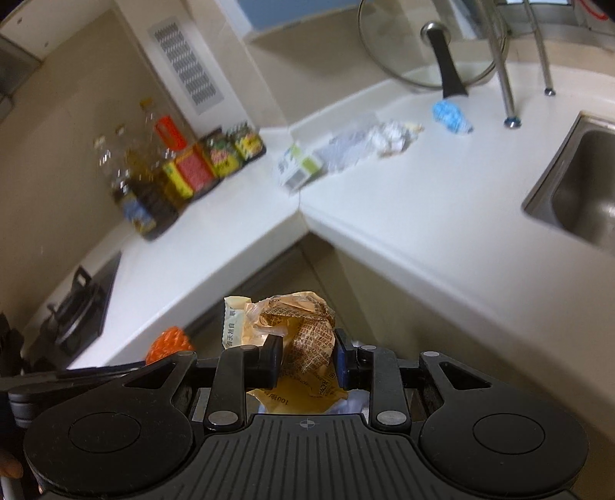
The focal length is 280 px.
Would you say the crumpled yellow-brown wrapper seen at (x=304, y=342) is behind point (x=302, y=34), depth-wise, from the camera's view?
nope

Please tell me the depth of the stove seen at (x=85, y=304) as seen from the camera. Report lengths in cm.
51.0

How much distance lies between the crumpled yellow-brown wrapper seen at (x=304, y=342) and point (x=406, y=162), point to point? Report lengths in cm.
31.2

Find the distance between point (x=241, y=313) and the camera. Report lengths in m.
0.140

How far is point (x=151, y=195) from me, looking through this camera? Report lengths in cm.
56.2

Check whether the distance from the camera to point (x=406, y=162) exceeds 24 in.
nope

